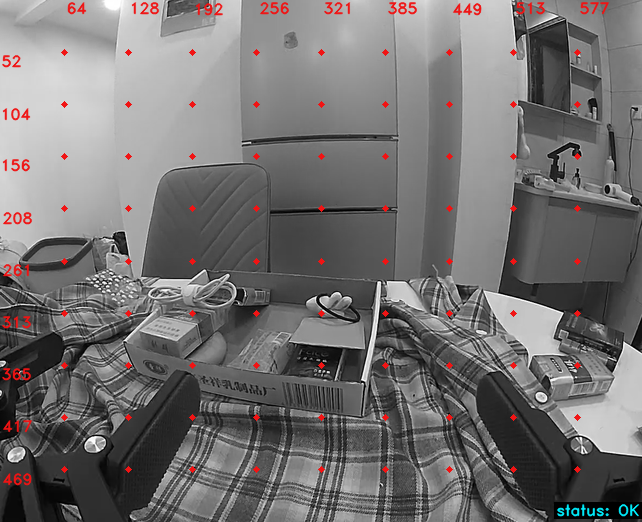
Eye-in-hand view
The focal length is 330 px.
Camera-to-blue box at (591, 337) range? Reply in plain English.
The blue box at (591, 337) lies at roughly 295mm from the camera.

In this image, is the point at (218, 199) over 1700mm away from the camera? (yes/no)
no

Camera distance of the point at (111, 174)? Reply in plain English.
The photo places the point at (111, 174) at a depth of 2832mm.

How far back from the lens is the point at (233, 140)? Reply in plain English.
The photo places the point at (233, 140) at a depth of 1539mm.

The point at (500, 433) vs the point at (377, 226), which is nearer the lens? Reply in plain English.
Comparing the point at (500, 433) and the point at (377, 226), the smaller distance from the camera belongs to the point at (500, 433).

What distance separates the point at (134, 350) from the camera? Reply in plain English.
The range from the camera to the point at (134, 350) is 284mm.

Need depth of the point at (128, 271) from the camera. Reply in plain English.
Relative to the camera, the point at (128, 271) sits at a depth of 2239mm.

